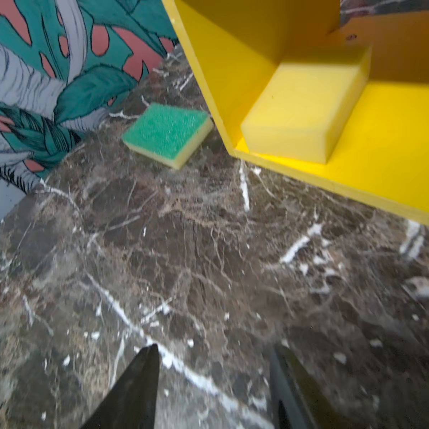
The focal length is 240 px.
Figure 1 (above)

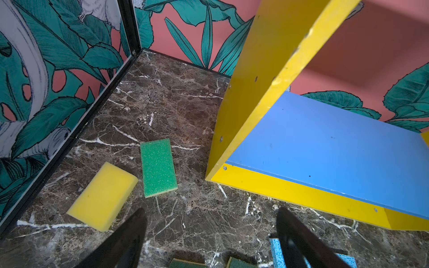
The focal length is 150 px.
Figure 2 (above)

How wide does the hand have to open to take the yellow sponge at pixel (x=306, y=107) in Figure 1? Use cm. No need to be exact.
8
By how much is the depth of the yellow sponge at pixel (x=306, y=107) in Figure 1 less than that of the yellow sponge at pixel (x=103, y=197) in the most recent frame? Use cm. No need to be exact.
10
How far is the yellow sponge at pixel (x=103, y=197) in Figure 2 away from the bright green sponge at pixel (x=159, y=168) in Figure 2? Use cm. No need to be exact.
11
